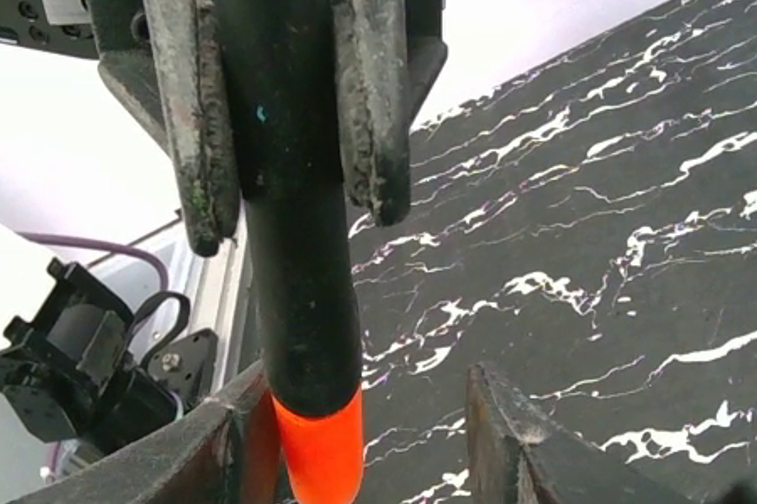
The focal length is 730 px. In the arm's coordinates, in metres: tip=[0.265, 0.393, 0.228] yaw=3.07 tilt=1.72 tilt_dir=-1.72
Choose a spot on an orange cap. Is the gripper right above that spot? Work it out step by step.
Orange cap: pixel (322, 441)
Spot straight below the gripper: (371, 375)
Offset right in the picture ≈ 0.001 m
Offset up in the picture ≈ -0.029 m
Picture right, in the arm's axes = (cos(yaw), sin(yaw)) = (cos(3.07), sin(3.07)) = (-0.997, 0.072)
Picture up, in the arm's axes = (-sin(yaw), cos(yaw)) = (-0.072, -0.997)
Move = offset right × picture right + offset up × picture up = 0.001 × (-0.997, 0.072) + (-0.029) × (-0.072, -0.997) = (0.001, 0.029) m
New position = tip + move = (0.265, 0.393) + (0.001, 0.029) = (0.266, 0.422) m
Length of the move = √(0.001² + 0.029²) = 0.029 m
Lined up (within 0.02 m)? 0.029 ≥ 0.02, so no
